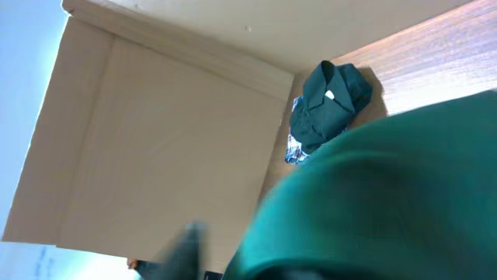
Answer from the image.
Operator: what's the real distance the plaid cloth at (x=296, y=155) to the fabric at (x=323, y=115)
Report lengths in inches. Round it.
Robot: Estimated: 6 inches.
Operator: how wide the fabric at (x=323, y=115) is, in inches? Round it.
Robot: Looks like 9 inches.
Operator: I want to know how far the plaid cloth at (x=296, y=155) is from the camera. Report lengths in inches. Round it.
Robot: Maybe 27 inches.
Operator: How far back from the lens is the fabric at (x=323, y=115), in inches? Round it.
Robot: Its depth is about 22 inches.
